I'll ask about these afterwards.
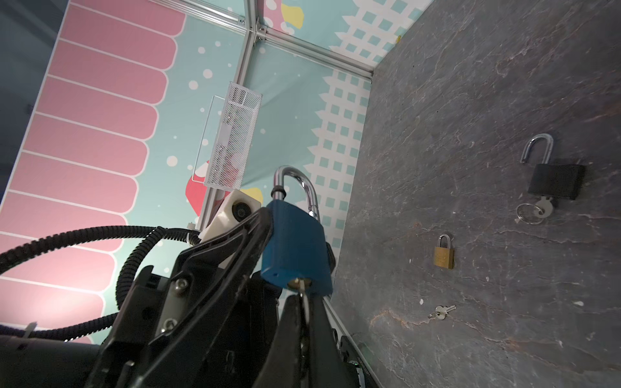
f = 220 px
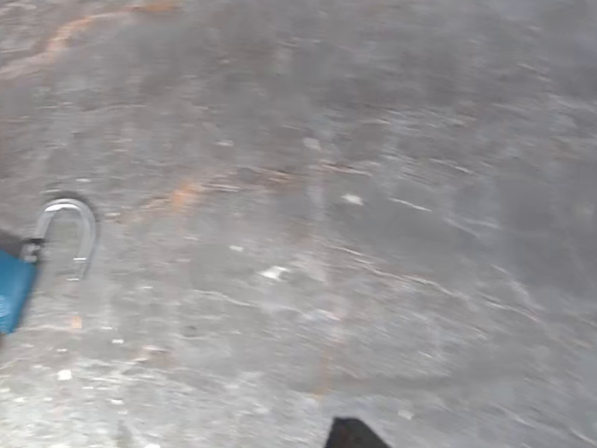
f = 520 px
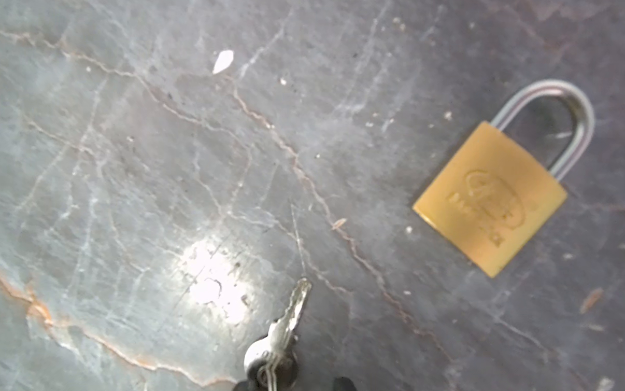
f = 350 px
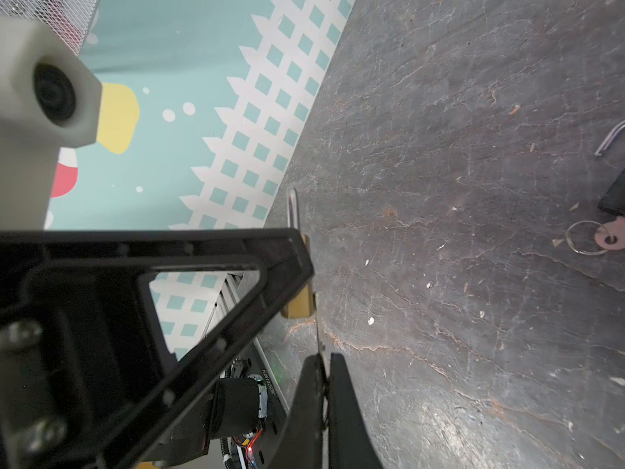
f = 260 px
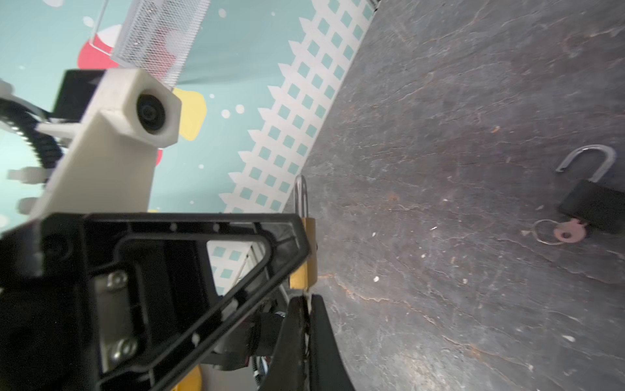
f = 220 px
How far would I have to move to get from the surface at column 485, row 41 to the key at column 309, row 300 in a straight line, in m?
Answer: 0.391 metres.
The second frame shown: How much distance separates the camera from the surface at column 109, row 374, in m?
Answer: 0.248 metres.
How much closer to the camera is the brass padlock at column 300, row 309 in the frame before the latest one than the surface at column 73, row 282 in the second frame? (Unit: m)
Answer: 0.169 metres.
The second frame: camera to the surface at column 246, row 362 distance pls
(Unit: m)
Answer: 0.252 metres.
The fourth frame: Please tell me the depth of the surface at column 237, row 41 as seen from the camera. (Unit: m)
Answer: 0.506 metres.
